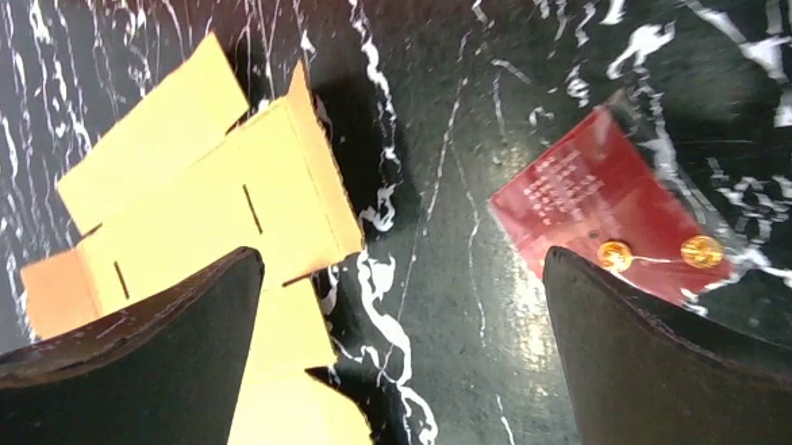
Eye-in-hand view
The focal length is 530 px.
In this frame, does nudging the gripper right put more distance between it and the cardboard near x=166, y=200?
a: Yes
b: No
a
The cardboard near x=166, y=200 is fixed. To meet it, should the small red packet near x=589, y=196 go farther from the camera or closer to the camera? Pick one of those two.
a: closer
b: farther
b
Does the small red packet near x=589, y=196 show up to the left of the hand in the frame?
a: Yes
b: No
b
